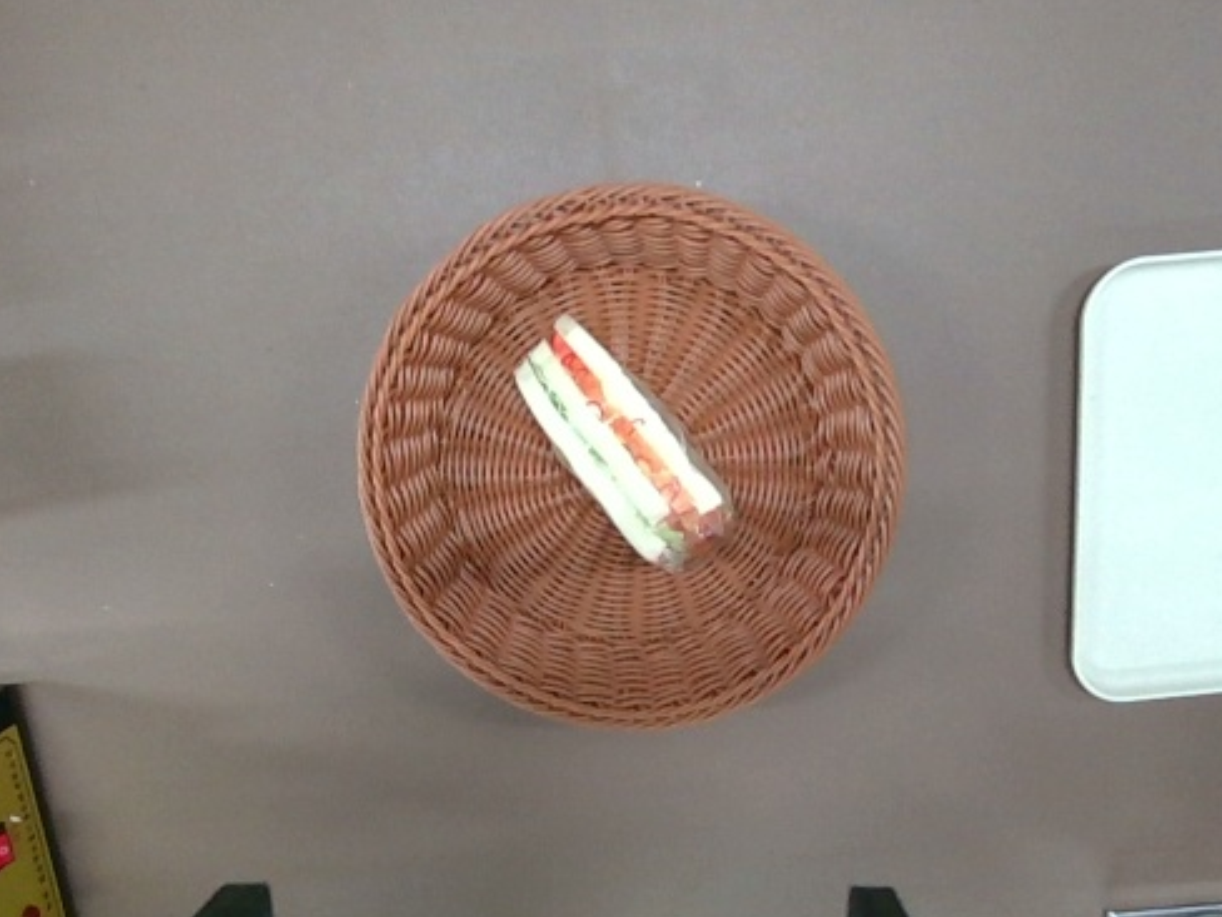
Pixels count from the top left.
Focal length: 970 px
Operator: I'd like to know the width of the basket. Give it in mm. Roughly is fine. Return JSON.
Robot: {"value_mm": 292}
Operator: Please report the distance between the lens and the tabletop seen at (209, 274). Give it in mm. Roughly is fine. Return JSON.
Robot: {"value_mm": 550}
Operator: How far is the basket from me, looking through this camera, in mm? Roughly is fine. Return JSON.
Robot: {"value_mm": 576}
